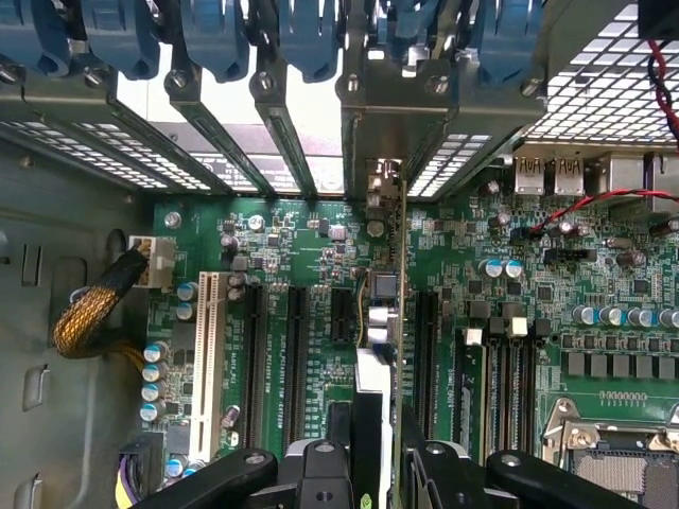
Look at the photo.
From this vantage point, how far off is point column 94, row 178? Reply in plain English.
Answer: The camera is 17.1 cm from point column 94, row 178.
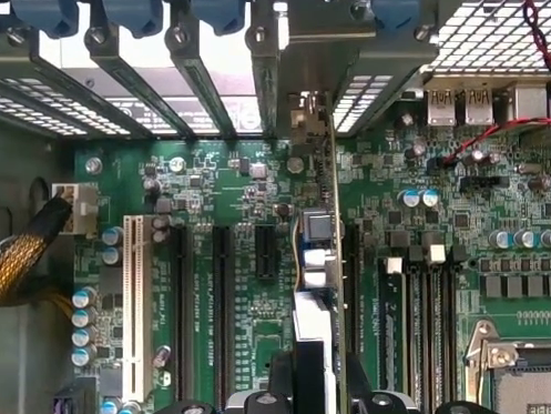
From this vantage point, how far off is point column 202, row 56? Reply in plain English.
Answer: The camera is 11.4 cm from point column 202, row 56.
